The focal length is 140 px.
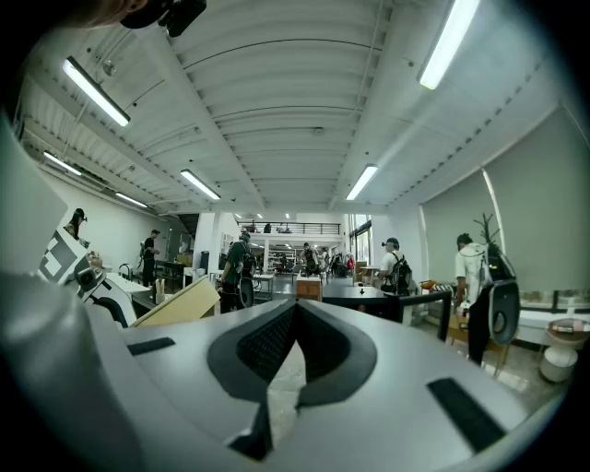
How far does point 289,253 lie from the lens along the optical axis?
486.5 cm

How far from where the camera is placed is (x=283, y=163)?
225.7cm

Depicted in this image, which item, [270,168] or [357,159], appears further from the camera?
[270,168]

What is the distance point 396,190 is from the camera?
2858mm

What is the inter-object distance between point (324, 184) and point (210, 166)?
2331 millimetres

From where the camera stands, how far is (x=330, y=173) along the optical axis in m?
2.499

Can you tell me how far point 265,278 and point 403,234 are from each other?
3.650 m

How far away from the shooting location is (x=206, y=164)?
84.79 inches

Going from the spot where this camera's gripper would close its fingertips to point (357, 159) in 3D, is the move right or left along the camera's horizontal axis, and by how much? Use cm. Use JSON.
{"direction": "right", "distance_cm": 95.9}

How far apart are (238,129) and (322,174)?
1637 millimetres

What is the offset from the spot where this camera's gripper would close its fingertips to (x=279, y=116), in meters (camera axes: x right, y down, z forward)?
(-0.209, -1.413, 1.247)

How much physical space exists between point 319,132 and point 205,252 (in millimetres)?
4401

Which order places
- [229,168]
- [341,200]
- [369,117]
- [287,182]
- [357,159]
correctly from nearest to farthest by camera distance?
1. [369,117]
2. [357,159]
3. [229,168]
4. [287,182]
5. [341,200]

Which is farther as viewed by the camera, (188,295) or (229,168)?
(229,168)

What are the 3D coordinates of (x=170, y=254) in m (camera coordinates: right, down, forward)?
(-4.374, 0.770, 3.746)

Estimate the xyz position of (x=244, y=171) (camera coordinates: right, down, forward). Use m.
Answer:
(-1.013, -1.149, 2.431)

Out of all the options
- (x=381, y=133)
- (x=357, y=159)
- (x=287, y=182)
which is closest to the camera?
(x=381, y=133)

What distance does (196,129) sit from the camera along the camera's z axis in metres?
1.373

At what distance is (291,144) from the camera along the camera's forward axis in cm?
181.2

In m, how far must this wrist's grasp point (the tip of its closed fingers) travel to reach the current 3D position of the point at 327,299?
0.613

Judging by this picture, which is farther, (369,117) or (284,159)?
(284,159)

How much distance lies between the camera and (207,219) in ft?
13.729

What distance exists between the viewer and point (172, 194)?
3113 millimetres

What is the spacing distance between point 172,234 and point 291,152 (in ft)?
15.927

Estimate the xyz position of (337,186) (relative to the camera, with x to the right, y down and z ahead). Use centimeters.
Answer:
(82.4, -95.1, 276.1)

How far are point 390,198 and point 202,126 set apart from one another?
4.174m

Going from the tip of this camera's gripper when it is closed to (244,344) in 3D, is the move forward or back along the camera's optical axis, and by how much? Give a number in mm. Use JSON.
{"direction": "back", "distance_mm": 48}
